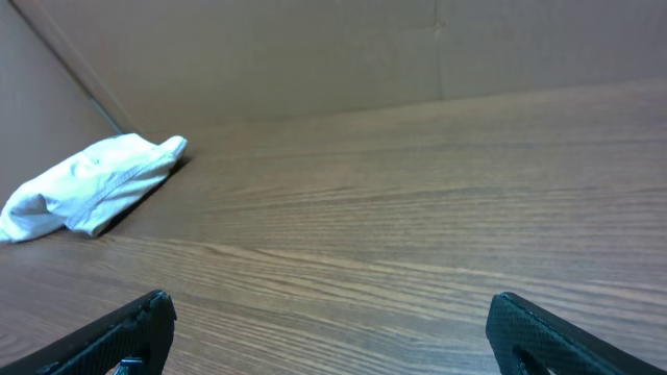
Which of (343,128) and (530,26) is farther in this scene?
(343,128)

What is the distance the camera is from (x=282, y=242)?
391mm

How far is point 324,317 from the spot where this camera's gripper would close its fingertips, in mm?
214

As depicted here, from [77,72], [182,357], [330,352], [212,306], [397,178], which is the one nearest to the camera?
[330,352]

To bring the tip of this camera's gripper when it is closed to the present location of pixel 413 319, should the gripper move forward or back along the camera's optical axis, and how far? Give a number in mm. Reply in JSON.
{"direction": "forward", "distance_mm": 174}

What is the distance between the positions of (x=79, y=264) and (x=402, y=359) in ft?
1.52

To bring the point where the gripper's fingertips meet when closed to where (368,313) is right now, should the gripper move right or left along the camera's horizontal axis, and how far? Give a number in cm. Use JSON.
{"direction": "right", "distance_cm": 3.2}

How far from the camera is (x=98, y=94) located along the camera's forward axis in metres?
0.90

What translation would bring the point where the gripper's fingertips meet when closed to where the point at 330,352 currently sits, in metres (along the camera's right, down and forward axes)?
(0.000, 0.096, 0.170)

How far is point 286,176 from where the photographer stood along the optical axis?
1.691ft

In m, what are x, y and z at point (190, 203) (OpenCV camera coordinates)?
(-0.220, 0.027, 0.530)

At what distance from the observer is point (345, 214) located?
404mm

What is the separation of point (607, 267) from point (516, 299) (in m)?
0.24

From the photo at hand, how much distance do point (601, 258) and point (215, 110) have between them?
0.75 meters

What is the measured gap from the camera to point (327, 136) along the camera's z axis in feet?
1.94

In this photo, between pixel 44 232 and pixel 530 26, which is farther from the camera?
pixel 44 232

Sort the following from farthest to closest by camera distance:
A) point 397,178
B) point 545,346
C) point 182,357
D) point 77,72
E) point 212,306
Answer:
point 77,72
point 397,178
point 212,306
point 182,357
point 545,346

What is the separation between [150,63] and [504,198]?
0.78 meters

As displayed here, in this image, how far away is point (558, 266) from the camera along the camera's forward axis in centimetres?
27.2

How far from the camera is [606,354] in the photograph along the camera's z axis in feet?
0.20

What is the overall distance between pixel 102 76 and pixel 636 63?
1073 millimetres

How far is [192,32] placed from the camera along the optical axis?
0.67 m

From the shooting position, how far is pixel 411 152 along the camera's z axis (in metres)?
0.47

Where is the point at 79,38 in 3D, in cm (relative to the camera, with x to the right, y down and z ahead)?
(-58.9, -34.8, 78.7)

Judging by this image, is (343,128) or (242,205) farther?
(343,128)

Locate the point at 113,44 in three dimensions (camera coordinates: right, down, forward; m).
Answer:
(-0.495, -0.323, 0.762)

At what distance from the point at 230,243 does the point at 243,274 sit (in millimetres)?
64
